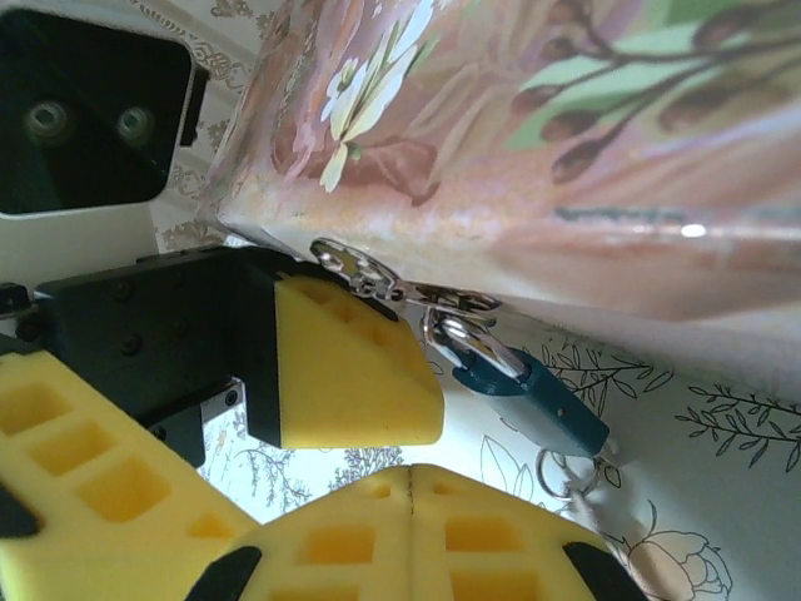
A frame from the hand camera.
Question: From the gripper's perspective, how far above or below its aim is the small clasp at x=364, y=268?
Answer: 37 mm up

Question: How much more must the gripper move forward for its fingers to be level with the small clasp at x=364, y=268?
Answer: 18 mm

